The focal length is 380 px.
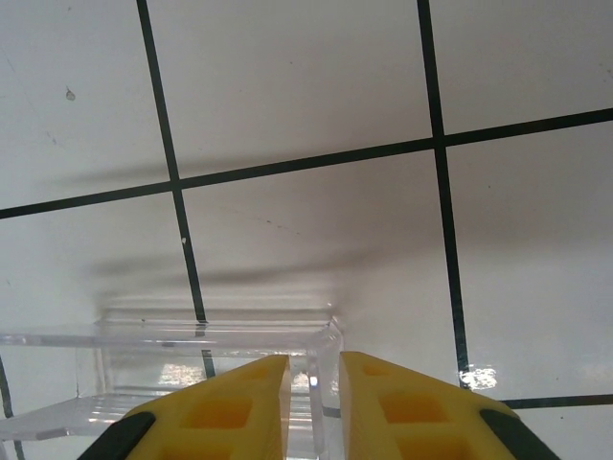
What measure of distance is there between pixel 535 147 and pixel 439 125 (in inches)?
1.30

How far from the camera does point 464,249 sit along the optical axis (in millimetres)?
135

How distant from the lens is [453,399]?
6.6cm

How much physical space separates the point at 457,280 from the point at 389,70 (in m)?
0.078

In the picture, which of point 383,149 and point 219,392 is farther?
point 383,149

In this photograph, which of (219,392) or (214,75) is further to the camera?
(214,75)

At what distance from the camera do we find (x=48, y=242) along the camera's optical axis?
15.9 centimetres

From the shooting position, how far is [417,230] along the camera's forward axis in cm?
13.6

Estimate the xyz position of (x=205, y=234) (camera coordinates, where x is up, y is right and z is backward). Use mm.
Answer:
(0, -39, -148)

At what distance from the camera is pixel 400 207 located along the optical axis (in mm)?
136

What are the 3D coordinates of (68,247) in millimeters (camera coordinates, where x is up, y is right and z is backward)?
(-6, -100, -157)

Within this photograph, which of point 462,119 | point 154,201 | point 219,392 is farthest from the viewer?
point 154,201

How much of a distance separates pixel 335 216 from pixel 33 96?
5.13 inches

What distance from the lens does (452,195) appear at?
0.133m

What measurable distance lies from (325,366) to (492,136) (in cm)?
10.0

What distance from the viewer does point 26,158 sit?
6.08 inches

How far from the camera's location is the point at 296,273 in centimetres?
14.5
